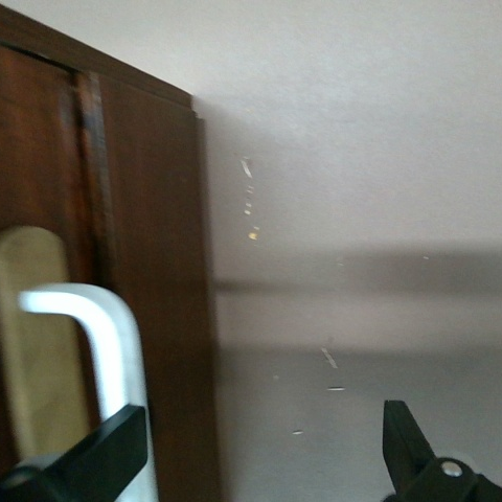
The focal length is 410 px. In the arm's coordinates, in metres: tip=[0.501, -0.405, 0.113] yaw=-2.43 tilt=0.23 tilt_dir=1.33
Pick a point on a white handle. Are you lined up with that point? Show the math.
White handle: at (109, 345)
Where the gripper would land: (308, 308)
Error right in the image ≈ -0.044 m
Error up in the image ≈ 0.039 m, ignoring height (the point only appears below the landing spot because of the viewpoint)
Image right, in the arm's axes = (cos(yaw), sin(yaw)) = (cos(-2.43), sin(-2.43)) = (-0.757, -0.653)
Image up, in the arm's axes = (-sin(yaw), cos(yaw)) = (0.653, -0.757)
Move = error right × image right + error up × image up = -0.044 × (-0.757, -0.653) + 0.039 × (0.653, -0.757) = (0.059, -0.001) m
Target = tip + move = (0.501, -0.405) + (0.059, -0.001) = (0.560, -0.406) m
Length of the move = √(0.059² + (-0.001)²) = 0.059 m
Lined up (within 0.02 m)? 0.059 ≥ 0.02, so no
